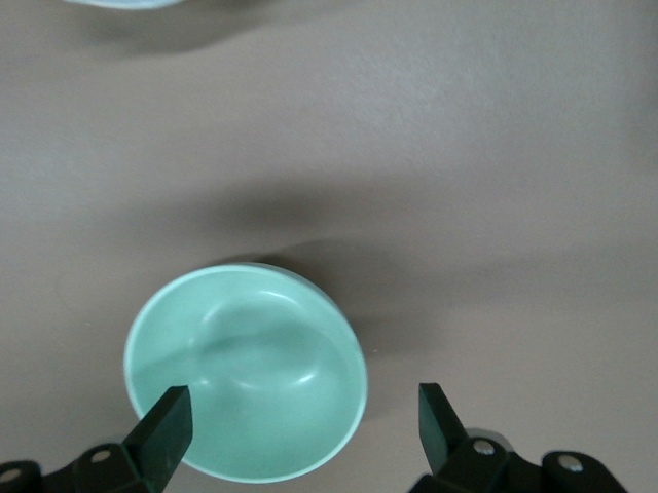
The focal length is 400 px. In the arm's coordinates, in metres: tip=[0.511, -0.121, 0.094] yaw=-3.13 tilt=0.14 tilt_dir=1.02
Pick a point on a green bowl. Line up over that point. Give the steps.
Green bowl: pixel (265, 353)
Going straight down, the gripper lands at: (322, 316)
Offset right in the image ~ -0.038 m
Offset up in the image ~ -0.033 m
Image right, in the arm's axes = (cos(yaw), sin(yaw)) = (cos(-3.13), sin(-3.13)) = (-1.000, -0.012)
Image up, in the arm's axes = (-sin(yaw), cos(yaw)) = (0.012, -1.000)
Move = offset right * image right + offset up * image up = -0.038 * (-1.000, -0.012) + (-0.033) * (0.012, -1.000) = (0.038, 0.033) m
Target = tip + move = (0.511, -0.121) + (0.038, 0.033) = (0.549, -0.088) m
Distance to move = sqrt(0.038**2 + 0.033**2) = 0.050 m
Lined up before the move (within 0.02 m)? 0.050 >= 0.02, so no
